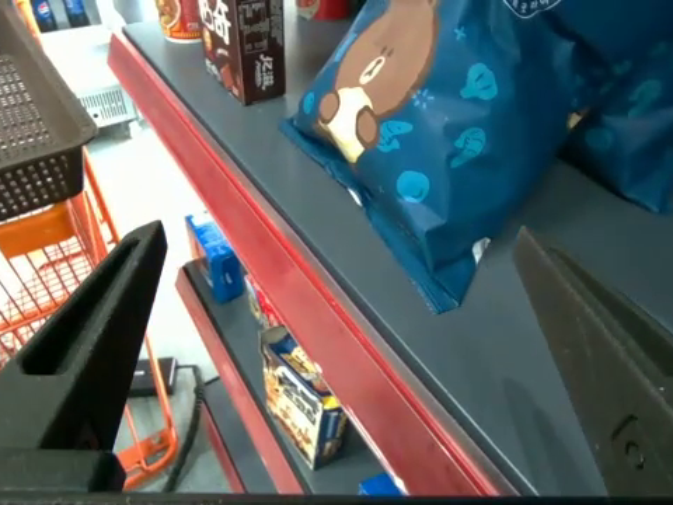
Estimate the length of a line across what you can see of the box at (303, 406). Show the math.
True size ≈ 16.5 cm
Opposite edges: (260, 341), (335, 453)
Size in the image = √((335 − 260)² + (453 − 341)²) = 135 px
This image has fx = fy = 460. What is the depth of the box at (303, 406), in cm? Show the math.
Distance from the camera = focal length × true size ÷ size in the image = 460 × 16.5 ÷ 135 = 56.2 cm
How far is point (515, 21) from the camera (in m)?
0.232
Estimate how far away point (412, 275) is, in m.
0.263
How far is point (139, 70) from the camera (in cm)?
49.0
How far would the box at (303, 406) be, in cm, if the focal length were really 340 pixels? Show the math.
Distance from the camera = focal length × true size ÷ size in the image = 340 × 16.5 ÷ 135 = 41.6 cm
